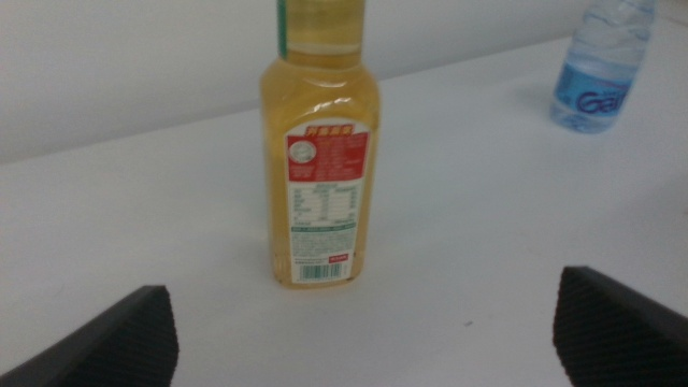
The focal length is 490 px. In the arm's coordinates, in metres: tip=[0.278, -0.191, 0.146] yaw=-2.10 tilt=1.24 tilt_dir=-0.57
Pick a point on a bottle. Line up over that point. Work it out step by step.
Bottle: at (605, 54)
Going straight down, the gripper lands: below the picture
Offset right in the picture: about 0.240 m
Offset up in the picture: about 0.341 m
Picture right, in the arm's axes = (cos(yaw), sin(yaw)) = (cos(-2.10), sin(-2.10)) = (-0.505, -0.863)
Picture up, in the arm's axes = (-sin(yaw), cos(yaw)) = (0.863, -0.505)
Move = offset right * picture right + offset up * picture up = 0.240 * (-0.505, -0.863) + 0.341 * (0.863, -0.505) = (0.173, -0.379) m
New position = tip + move = (0.278, -0.191) + (0.173, -0.379) = (0.451, -0.570) m
Length of the move = sqrt(0.173^2 + (-0.379)^2) = 0.417 m
Lined up already (within 0.02 m)? 0.417 >= 0.02, so no
